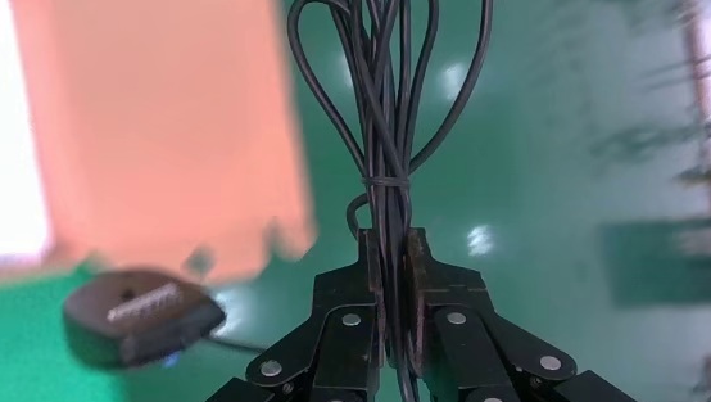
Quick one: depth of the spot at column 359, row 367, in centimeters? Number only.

9.9

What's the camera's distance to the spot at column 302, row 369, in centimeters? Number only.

10.1

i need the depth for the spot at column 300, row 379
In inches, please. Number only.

4.0

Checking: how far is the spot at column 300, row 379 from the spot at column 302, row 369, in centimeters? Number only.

0.2

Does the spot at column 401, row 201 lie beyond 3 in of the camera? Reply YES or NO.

YES

